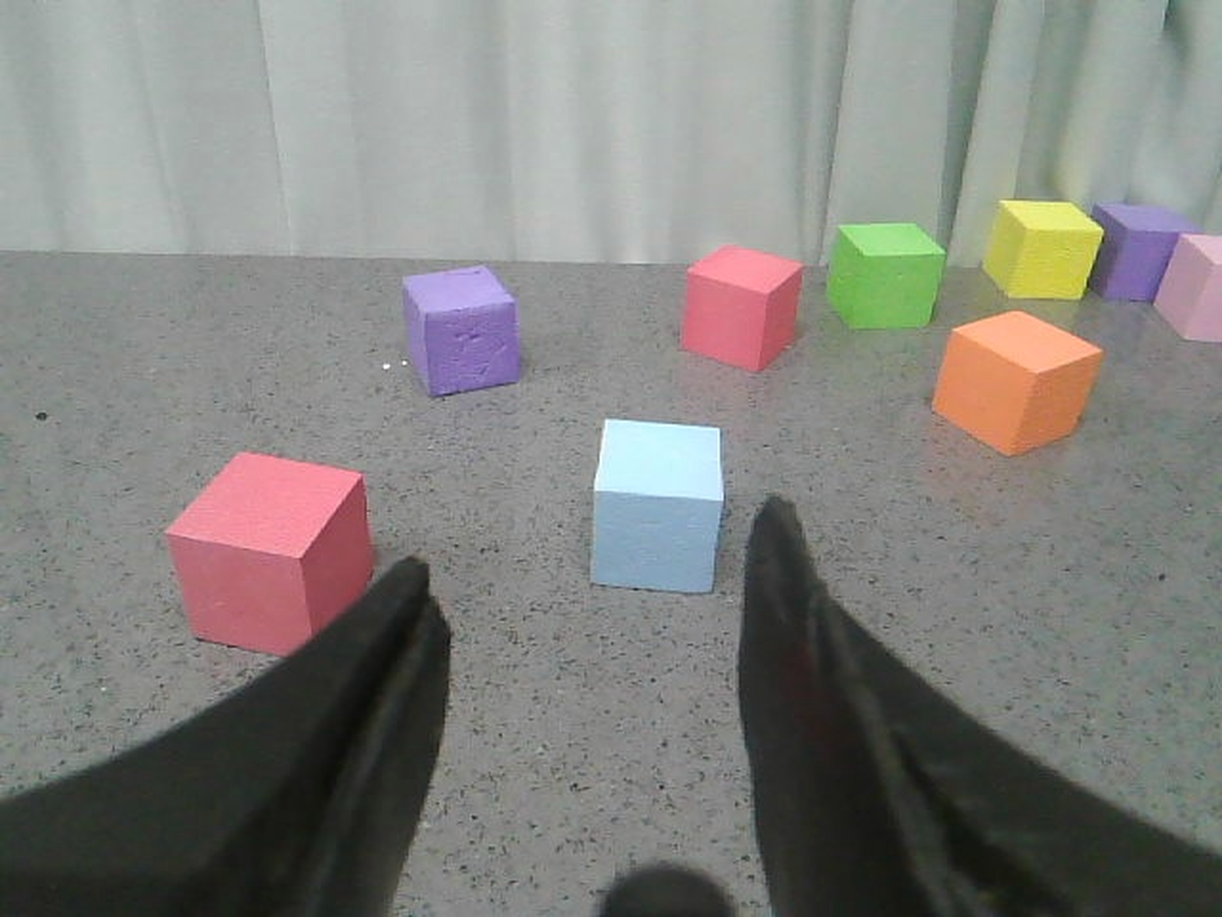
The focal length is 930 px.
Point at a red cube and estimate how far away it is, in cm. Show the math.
Position in the image: (273, 545)
Edges: (166, 535), (370, 573)
Size in the image = sqrt((370 - 166)**2 + (573 - 535)**2) = 208 px
Actual size ~ 9.3 cm
Distance from the camera = focal length * actual size / size in the image = 930 * 9.3 / 208 = 41.6 cm
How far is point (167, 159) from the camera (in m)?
0.735
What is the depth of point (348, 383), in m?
0.611
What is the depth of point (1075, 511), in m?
0.520
